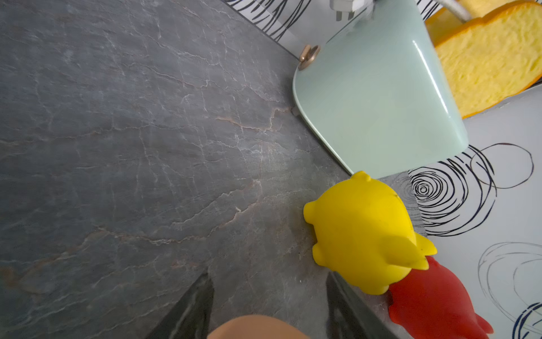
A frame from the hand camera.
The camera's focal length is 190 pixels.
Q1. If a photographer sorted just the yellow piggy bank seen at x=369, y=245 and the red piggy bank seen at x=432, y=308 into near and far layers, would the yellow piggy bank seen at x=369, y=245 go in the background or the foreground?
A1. the foreground

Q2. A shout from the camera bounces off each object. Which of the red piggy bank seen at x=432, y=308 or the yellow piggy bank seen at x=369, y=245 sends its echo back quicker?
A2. the yellow piggy bank

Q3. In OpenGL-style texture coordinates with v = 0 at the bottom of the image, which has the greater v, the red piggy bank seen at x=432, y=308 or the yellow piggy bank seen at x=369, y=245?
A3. the yellow piggy bank

